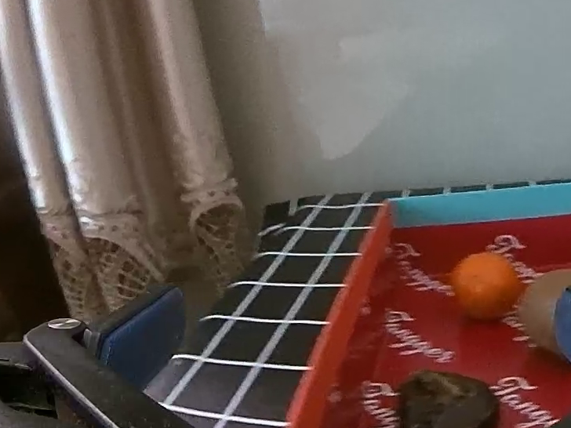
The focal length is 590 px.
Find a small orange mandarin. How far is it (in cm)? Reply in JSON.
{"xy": [488, 288], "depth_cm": 31.3}
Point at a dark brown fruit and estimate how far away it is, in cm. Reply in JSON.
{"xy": [444, 408], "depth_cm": 22.7}
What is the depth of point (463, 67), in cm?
55.3
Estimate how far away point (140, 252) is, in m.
0.542
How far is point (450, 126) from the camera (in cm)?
57.2
